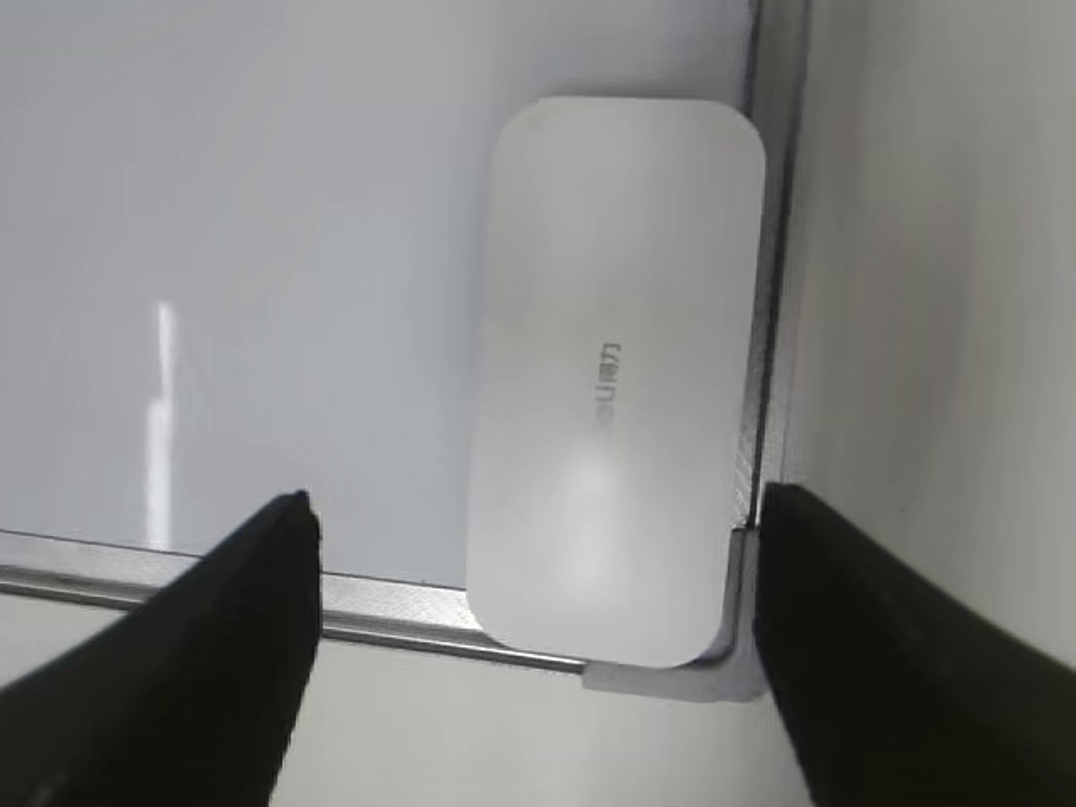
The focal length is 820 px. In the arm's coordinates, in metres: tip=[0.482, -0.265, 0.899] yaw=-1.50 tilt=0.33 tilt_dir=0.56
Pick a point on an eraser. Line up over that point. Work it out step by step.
Eraser: pixel (611, 379)
Spot straight below the gripper: (579, 433)
Gap right in the image ≈ 0.007 m
Gap up in the image ≈ 0.013 m
Image right, in the arm's axes = (cos(yaw), sin(yaw)) = (cos(-1.50), sin(-1.50)) = (0.071, -0.997)
Image up, in the arm's axes = (-sin(yaw), cos(yaw)) = (0.997, 0.071)
Move = gap right × image right + gap up × image up = 0.007 × (0.071, -0.997) + 0.013 × (0.997, 0.071) = (0.013, -0.006) m
Target = tip + move = (0.482, -0.265) + (0.013, -0.006) = (0.495, -0.271) m
Distance to move = √(0.013² + (-0.006)²) = 0.014 m
Lined up to begin with (within 0.02 m)? 0.014 < 0.02, so yes
